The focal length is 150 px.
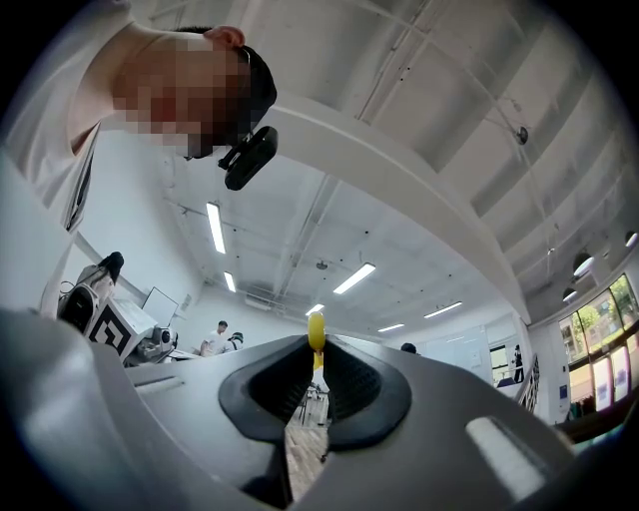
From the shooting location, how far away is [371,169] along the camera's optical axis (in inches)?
27.23

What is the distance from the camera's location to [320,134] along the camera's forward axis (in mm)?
597

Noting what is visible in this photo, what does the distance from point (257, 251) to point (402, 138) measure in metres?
3.571

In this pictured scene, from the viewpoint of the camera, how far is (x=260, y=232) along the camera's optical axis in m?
3.021

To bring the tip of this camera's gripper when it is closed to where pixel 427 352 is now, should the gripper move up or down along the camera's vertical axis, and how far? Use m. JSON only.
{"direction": "down", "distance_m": 3.040}

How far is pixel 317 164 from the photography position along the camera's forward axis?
0.716 meters

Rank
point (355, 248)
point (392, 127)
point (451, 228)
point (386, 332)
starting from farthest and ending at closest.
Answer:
point (386, 332) > point (355, 248) > point (392, 127) > point (451, 228)

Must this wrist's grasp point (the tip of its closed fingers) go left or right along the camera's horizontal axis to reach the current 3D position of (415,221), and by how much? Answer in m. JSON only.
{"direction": "right", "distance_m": 0.647}

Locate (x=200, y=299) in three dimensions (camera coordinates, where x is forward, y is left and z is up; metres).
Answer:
(4.695, 4.348, -1.502)

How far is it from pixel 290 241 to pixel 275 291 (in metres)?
2.676

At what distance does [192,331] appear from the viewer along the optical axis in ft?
13.286

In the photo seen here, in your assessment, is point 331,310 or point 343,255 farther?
point 331,310

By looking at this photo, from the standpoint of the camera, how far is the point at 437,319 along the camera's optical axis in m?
4.120

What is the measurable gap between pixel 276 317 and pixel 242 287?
1656mm

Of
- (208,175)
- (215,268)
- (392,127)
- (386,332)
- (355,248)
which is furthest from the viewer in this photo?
(386,332)

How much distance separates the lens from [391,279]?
3.922 m

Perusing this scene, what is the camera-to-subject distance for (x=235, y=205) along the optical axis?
252.4 centimetres

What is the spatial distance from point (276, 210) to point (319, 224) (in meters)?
0.818

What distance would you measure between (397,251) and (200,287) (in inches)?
252.67

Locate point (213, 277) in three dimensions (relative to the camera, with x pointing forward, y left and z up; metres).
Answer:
(4.764, 3.720, -0.660)

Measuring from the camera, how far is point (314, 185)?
2096 millimetres

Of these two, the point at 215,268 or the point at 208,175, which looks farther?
the point at 215,268

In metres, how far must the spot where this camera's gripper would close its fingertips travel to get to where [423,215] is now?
1.048

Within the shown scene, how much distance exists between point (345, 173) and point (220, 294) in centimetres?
602.9

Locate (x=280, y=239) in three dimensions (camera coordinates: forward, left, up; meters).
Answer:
(3.114, 0.786, 0.431)

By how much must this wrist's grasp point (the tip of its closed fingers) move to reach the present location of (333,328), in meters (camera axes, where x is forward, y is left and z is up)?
(5.401, -0.648, -2.625)

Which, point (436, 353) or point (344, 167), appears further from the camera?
point (436, 353)
